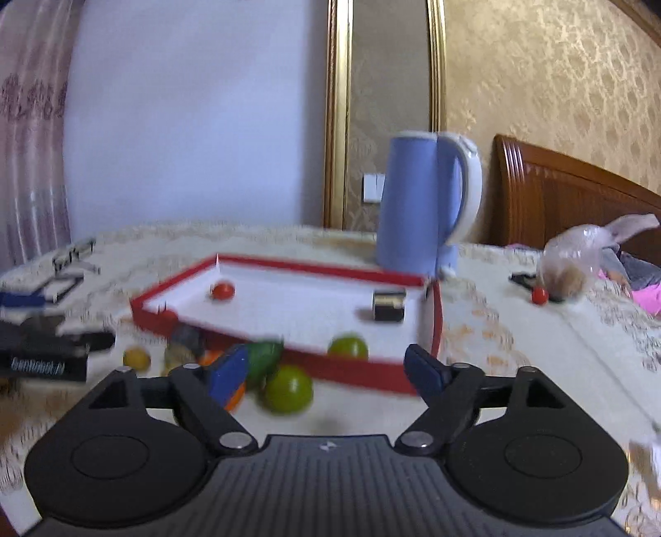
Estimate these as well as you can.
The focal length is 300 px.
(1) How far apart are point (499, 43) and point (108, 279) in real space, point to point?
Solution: Approximately 146 cm
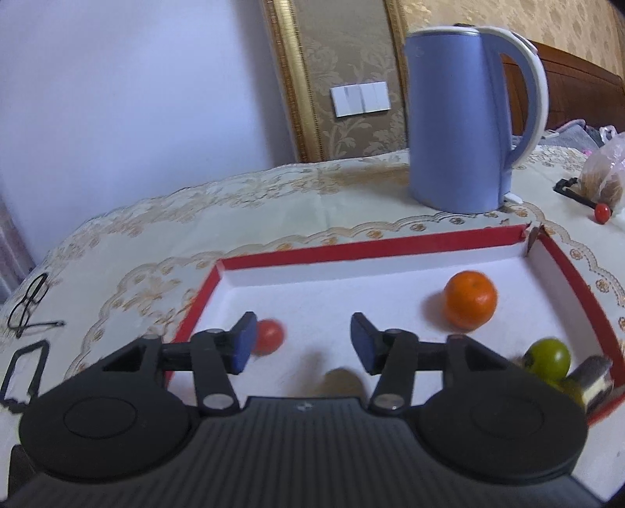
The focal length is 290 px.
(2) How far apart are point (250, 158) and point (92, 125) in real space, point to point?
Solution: Approximately 57 cm
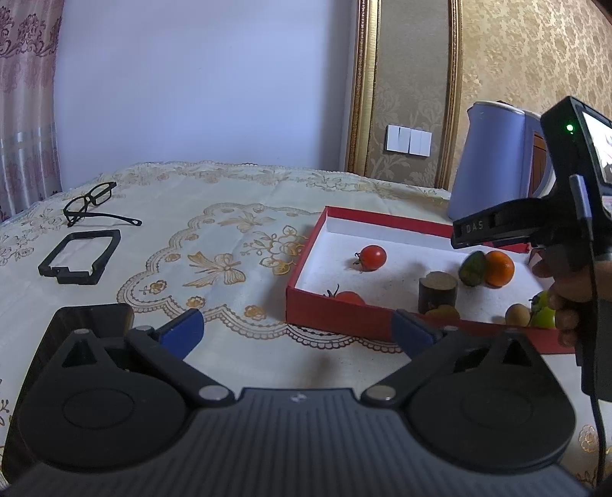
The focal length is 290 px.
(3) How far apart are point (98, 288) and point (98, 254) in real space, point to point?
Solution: Approximately 7 cm
